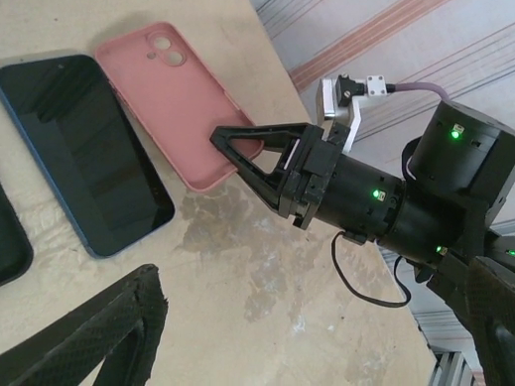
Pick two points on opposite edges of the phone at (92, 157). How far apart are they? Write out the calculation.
Real size ≈ 14.8 cm
Endpoints: (36, 59), (139, 238)
Size in the image = √((139 - 36)² + (238 - 59)²) = 207 px
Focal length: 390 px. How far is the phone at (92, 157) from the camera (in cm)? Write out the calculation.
Depth = focal length · real size / size in the image = 390 · 14.8 / 207 = 27.9 cm
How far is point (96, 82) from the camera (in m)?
0.30
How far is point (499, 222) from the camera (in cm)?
48.8
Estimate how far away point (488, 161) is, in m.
0.25
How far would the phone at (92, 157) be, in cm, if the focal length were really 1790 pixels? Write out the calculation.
Depth = focal length · real size / size in the image = 1790 · 14.8 / 207 = 128.0 cm
